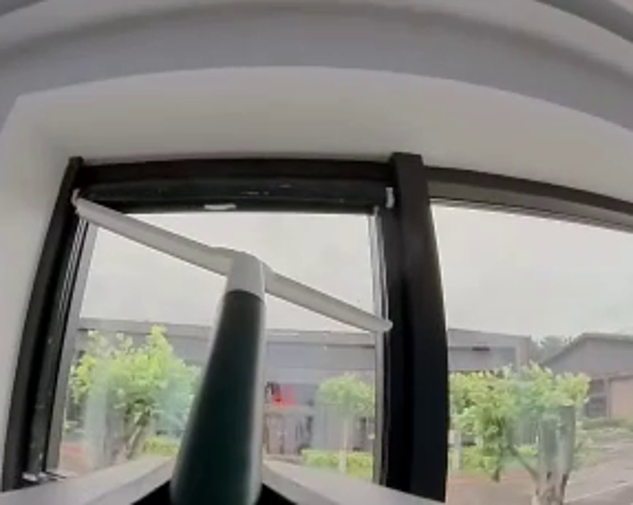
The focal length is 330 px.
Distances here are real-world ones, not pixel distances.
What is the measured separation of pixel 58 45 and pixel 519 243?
1363 millimetres

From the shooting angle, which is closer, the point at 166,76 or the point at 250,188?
the point at 166,76

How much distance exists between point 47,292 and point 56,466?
17.98 inches

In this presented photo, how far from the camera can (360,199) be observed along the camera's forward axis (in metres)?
0.849

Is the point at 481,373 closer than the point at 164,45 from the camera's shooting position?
No

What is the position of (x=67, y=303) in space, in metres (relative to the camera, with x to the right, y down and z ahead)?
(-0.621, 0.118, 0.675)

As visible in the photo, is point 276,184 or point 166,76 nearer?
point 166,76

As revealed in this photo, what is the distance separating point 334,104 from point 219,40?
0.280m

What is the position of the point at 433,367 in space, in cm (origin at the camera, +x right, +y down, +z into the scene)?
(25.2, 23.3, 68.3)

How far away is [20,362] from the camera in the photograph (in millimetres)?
546

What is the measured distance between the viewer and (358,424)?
2.394 feet

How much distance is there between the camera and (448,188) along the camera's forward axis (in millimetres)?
947

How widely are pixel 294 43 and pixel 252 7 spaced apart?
16.1 centimetres

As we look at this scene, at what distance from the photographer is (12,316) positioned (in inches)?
21.30

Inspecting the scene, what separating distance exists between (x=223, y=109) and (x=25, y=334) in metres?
0.720

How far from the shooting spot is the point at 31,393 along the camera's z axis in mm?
549

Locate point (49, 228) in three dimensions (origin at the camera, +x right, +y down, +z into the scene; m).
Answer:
(-0.684, -0.083, 0.689)

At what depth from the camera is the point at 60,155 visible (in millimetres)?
737

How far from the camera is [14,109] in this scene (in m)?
0.540

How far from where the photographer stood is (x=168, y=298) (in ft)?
2.620

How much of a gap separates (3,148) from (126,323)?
0.528 metres
